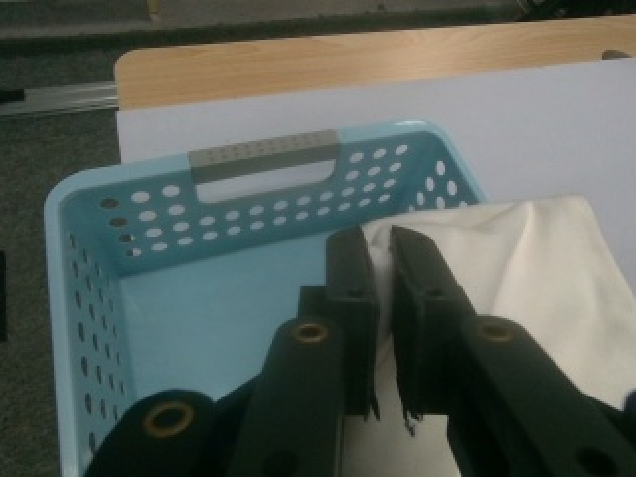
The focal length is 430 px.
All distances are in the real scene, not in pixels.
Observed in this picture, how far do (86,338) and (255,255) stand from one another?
0.119m

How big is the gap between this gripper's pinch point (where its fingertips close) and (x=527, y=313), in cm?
5.8

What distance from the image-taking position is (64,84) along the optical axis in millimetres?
1119

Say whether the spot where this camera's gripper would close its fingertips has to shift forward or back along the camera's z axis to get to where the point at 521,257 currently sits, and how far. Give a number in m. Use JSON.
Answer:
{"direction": "forward", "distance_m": 0.031}

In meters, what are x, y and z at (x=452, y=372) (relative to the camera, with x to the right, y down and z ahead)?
(0.024, 0.024, 0.077)

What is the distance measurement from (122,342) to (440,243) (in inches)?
7.37

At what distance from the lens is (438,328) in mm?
78

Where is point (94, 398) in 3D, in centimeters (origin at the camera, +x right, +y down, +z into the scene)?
(-9.1, 6.5, 17.7)

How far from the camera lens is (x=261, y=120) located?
0.345 m

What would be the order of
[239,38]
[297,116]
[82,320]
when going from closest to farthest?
[82,320] < [297,116] < [239,38]

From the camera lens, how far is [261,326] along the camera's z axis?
0.864 ft

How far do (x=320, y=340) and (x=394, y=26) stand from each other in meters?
1.553

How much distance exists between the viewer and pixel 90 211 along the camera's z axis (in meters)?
0.213

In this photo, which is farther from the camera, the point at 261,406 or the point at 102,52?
the point at 102,52

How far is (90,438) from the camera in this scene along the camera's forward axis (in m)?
0.163

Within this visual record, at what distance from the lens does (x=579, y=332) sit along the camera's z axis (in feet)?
0.448

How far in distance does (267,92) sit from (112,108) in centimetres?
88.9

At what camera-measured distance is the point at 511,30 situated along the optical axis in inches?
19.43

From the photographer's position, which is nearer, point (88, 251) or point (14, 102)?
point (88, 251)

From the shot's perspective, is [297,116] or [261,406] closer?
[261,406]

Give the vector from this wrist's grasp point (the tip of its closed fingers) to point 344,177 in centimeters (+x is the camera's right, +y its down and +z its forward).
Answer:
(0.3, -4.4, 14.8)

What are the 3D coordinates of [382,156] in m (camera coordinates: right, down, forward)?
(0.039, -0.049, 0.257)

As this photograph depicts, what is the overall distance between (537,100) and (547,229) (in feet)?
1.015

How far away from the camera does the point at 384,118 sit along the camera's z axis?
0.366 metres

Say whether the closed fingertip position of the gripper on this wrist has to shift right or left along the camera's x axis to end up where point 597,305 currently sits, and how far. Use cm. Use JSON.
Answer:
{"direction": "right", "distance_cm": 8.4}

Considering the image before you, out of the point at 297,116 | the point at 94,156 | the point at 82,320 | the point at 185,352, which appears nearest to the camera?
the point at 82,320

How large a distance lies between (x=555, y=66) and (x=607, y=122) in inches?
3.16
